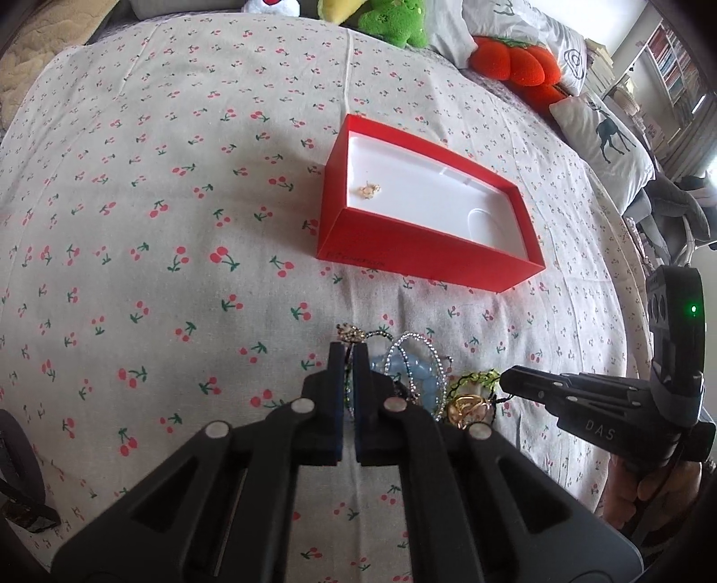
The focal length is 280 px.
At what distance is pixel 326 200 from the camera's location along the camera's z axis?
0.601ft

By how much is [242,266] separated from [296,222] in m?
0.051

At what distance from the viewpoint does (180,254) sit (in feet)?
0.475

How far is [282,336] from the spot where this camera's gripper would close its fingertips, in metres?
0.041

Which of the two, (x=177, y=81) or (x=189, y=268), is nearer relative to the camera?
(x=189, y=268)

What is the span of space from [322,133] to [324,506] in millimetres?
283

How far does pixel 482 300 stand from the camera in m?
0.216

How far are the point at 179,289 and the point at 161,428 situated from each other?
8.0cm

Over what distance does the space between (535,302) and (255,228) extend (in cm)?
26.7

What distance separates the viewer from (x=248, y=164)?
0.623ft

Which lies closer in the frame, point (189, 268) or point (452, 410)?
point (189, 268)

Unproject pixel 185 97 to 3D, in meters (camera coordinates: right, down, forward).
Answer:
(-0.162, -0.186, 0.196)

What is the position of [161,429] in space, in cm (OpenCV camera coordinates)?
(-9.8, 7.8, 10.7)

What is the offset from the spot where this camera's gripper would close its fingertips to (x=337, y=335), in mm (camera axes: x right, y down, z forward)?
(-5, -3, 31)

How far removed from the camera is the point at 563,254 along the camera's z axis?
29.9 cm

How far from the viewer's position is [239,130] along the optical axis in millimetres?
200

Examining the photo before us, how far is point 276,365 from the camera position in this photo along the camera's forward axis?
14.3cm

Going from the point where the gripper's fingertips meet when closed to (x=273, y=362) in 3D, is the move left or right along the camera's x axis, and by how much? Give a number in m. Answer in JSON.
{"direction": "left", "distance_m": 0.040}

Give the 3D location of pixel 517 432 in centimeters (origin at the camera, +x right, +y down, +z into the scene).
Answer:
(13.8, 12.1, 16.6)

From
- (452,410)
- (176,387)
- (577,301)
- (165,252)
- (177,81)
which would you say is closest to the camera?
(176,387)

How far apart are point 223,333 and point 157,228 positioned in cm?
8.4

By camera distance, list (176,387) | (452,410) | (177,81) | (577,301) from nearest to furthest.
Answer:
(176,387), (452,410), (177,81), (577,301)

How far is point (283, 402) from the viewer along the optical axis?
0.138 meters

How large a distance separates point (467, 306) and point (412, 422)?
0.511ft

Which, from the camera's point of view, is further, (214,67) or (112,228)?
(214,67)

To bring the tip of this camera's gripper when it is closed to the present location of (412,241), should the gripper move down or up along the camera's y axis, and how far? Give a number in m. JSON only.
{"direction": "up", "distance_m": 0.059}

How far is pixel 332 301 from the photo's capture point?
0.555 feet
